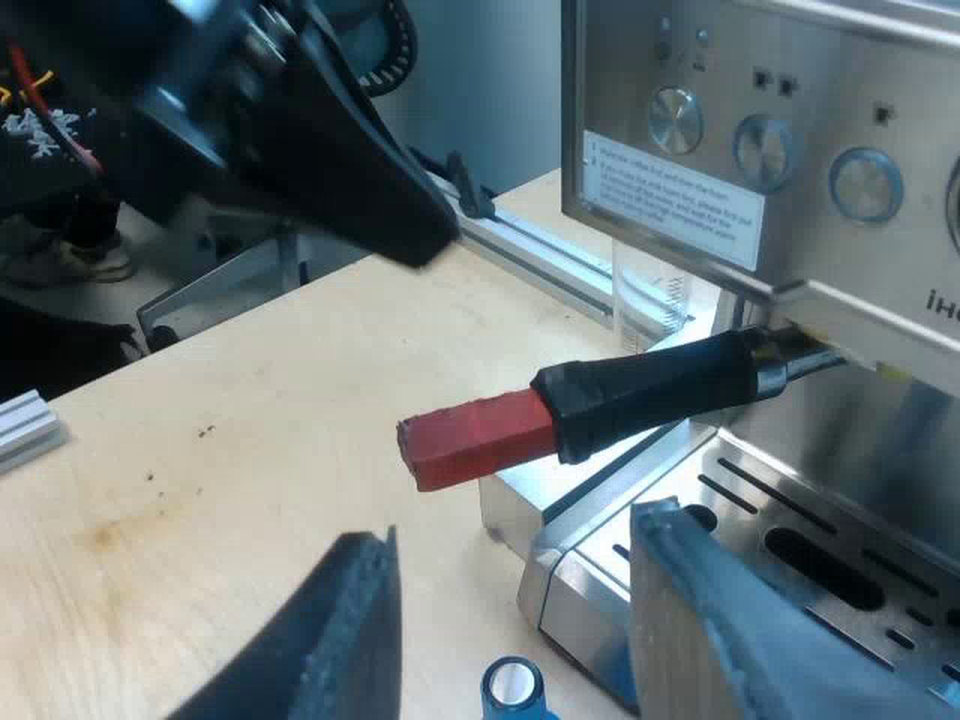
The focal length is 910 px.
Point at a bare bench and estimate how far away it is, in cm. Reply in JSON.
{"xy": [225, 482], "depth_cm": 55.6}
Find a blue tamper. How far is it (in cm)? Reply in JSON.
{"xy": [510, 690], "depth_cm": 35.7}
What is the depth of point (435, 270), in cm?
72.7
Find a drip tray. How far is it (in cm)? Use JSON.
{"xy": [810, 525], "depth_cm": 43.1}
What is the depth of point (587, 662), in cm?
42.6
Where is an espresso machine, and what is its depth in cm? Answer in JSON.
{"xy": [705, 135], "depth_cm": 26.6}
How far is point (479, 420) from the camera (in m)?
0.291
